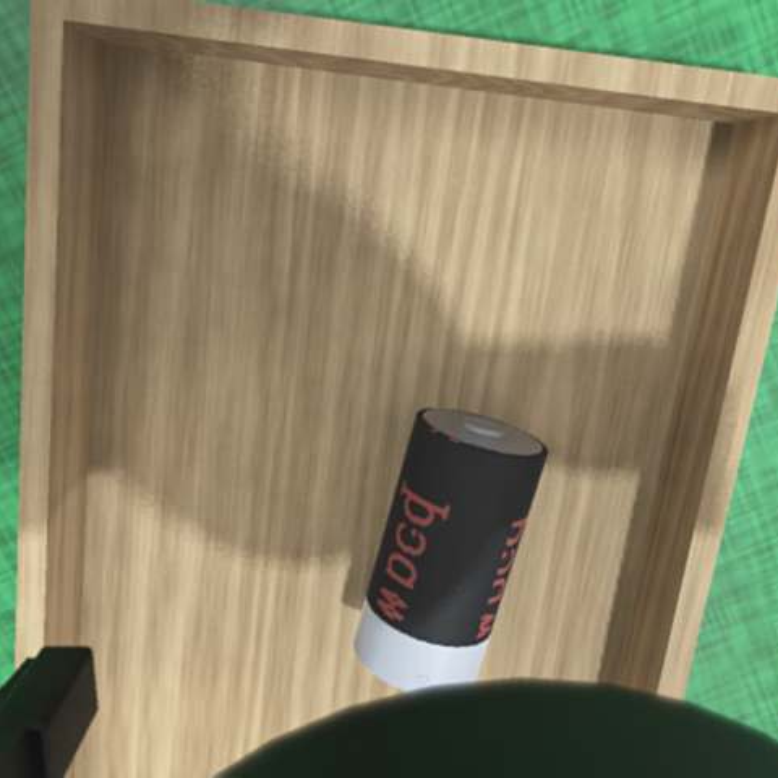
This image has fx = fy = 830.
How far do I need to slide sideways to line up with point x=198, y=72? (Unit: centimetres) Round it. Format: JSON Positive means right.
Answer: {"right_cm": -4}
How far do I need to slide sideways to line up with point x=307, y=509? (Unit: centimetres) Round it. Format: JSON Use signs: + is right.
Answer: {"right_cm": -2}
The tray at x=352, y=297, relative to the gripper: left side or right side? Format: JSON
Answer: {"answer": "left"}
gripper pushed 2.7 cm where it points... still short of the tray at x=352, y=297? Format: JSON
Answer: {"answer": true}
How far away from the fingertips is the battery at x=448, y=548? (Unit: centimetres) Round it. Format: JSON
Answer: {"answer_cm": 4}
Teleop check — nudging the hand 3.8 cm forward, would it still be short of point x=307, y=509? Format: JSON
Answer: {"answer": true}
